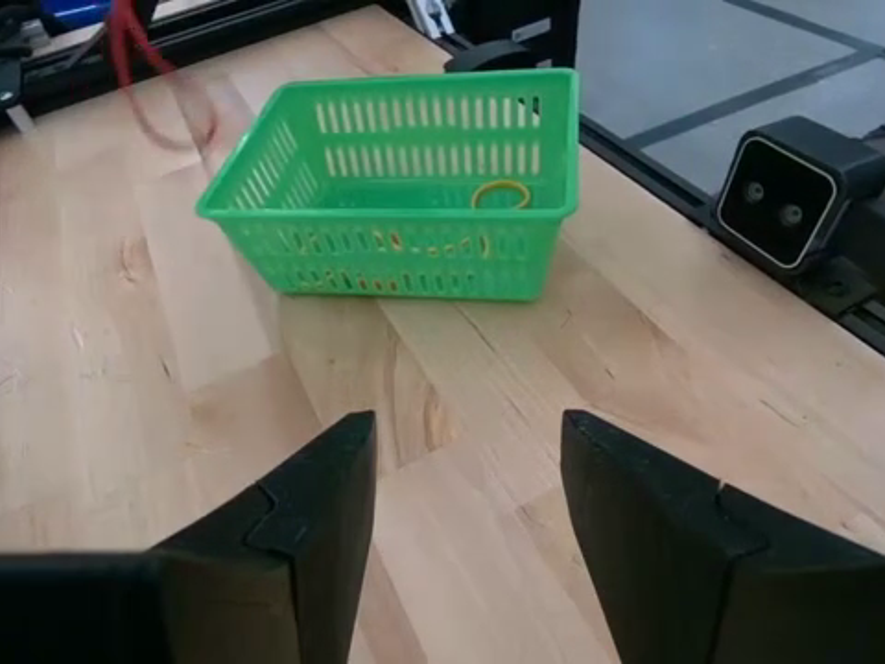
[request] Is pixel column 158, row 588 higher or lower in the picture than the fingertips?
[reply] Lower.
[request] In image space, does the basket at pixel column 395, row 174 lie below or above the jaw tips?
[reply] Above.
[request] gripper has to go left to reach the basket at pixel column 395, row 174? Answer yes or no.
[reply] Yes
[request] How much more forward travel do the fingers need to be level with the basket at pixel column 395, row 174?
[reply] Approximately 24.0 centimetres.
